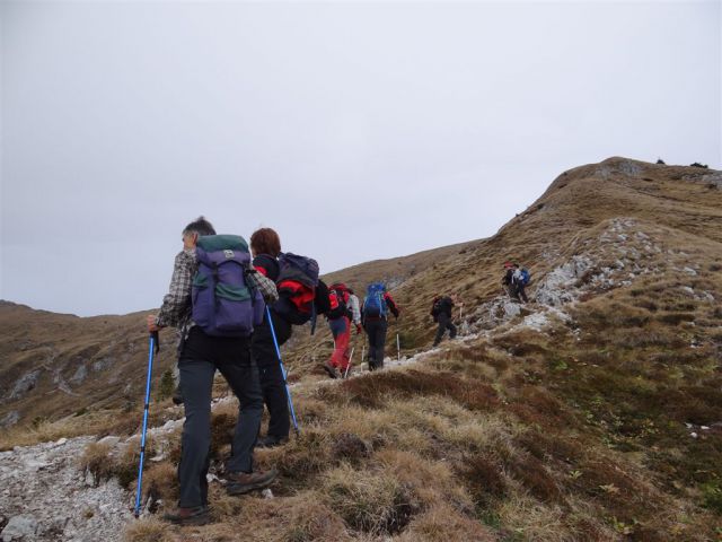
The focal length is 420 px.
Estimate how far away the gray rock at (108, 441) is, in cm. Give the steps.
Endpoints: (99, 439), (118, 443)
Actual size ~ 30.8 cm
Size in the image = sqrt((118 - 99)**2 + (443 - 439)**2) = 19 px
Depth = focal length * actual size / size in the image = 420 * 30.8 / 19 = 680.8 cm
